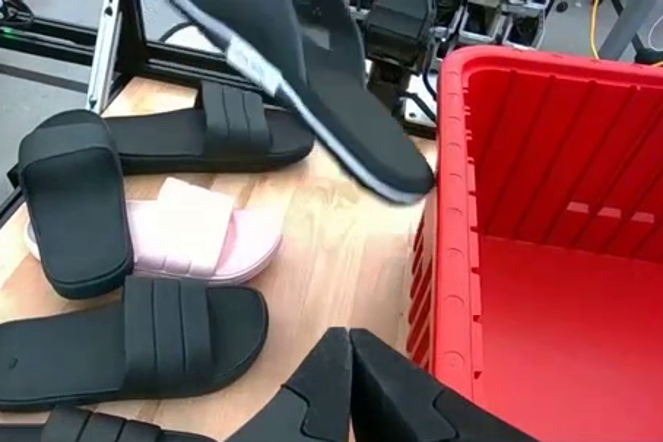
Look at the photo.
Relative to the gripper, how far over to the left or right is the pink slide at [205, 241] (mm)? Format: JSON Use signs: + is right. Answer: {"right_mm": -100}
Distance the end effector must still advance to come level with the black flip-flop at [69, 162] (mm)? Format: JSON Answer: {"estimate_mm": 355}
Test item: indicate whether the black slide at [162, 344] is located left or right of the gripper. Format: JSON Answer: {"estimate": "left"}
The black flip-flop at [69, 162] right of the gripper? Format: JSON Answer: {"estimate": false}
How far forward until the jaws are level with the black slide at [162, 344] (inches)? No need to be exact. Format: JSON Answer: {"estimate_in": 9}
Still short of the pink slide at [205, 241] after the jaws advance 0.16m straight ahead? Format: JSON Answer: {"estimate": true}
